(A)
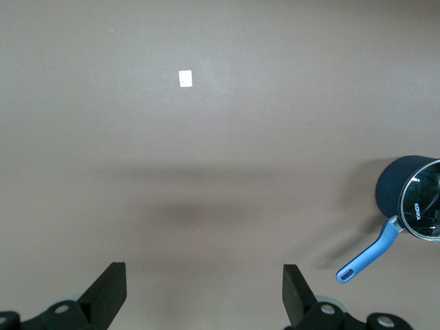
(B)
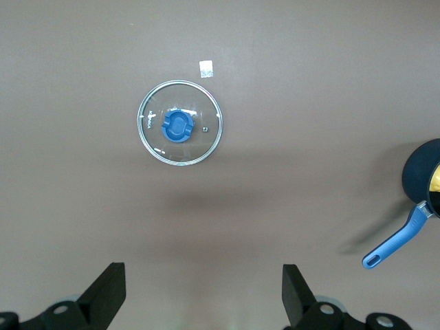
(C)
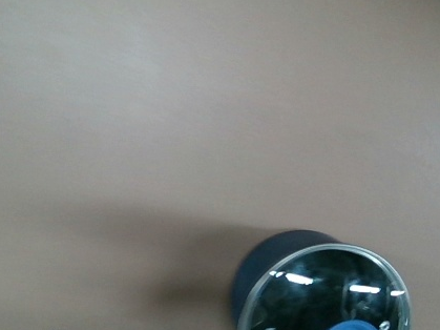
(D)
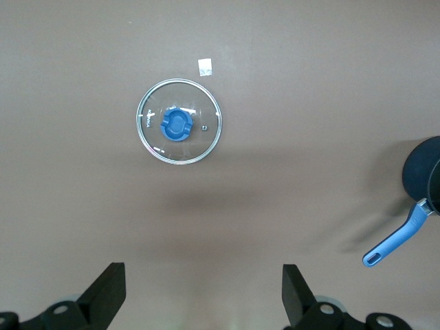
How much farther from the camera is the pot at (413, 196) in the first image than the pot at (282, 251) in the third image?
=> 13.7 cm
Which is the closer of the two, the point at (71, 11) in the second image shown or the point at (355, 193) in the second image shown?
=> The point at (71, 11) in the second image shown
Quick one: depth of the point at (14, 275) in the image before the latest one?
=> 41.4 cm
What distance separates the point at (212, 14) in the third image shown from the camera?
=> 42.6 cm
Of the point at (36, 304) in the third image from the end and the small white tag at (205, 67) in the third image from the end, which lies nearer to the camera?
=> The small white tag at (205, 67) in the third image from the end
